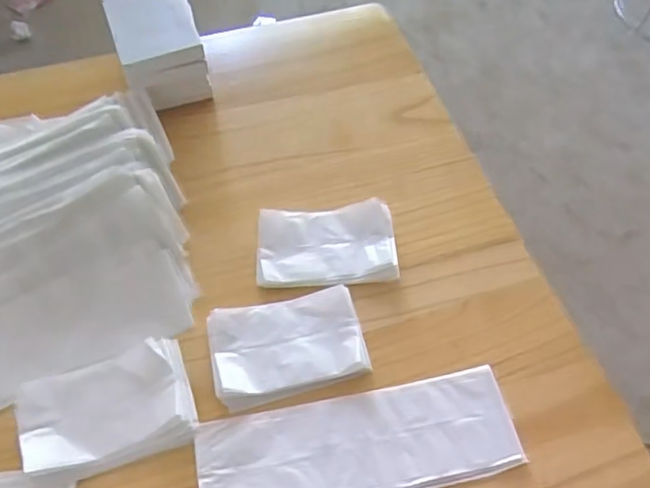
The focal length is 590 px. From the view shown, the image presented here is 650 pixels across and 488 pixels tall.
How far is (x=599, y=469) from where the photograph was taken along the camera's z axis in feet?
1.503

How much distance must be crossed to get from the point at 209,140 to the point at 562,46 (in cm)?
112.8

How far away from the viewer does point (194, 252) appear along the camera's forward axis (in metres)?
0.566

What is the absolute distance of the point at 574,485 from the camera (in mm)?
454

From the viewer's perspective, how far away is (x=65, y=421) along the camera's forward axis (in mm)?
476

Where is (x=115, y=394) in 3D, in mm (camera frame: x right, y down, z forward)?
(-172, 123, 486)

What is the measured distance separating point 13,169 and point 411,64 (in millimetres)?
437

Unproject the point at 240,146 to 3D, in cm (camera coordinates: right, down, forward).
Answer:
(-9.2, -10.7, 64.6)

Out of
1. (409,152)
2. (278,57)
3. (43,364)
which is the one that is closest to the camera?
(43,364)

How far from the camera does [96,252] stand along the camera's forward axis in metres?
0.531

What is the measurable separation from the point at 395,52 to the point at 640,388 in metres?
0.720

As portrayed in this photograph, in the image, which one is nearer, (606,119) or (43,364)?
(43,364)

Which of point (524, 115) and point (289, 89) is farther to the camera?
point (524, 115)

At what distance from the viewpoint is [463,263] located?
0.556 meters

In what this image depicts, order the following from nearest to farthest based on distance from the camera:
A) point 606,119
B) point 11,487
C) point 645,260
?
point 11,487 < point 645,260 < point 606,119

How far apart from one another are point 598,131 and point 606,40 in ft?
0.969

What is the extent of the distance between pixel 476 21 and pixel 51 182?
1258mm

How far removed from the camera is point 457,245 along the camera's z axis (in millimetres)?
565

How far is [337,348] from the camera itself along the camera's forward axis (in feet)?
1.655

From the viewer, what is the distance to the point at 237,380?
491mm

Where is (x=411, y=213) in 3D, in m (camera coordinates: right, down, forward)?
(0.086, -0.030, 0.592)

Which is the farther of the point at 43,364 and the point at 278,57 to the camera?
the point at 278,57

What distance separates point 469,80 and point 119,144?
1.024 m
